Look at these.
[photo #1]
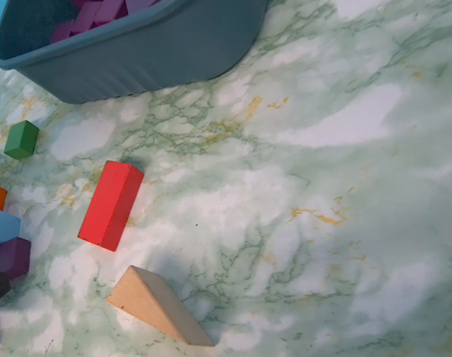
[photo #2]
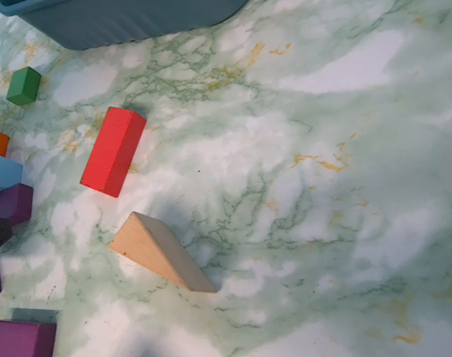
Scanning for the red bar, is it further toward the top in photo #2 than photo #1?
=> yes
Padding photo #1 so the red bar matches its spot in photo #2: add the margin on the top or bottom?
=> bottom
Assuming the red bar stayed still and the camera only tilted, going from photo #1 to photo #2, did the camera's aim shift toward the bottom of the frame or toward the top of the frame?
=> toward the bottom of the frame
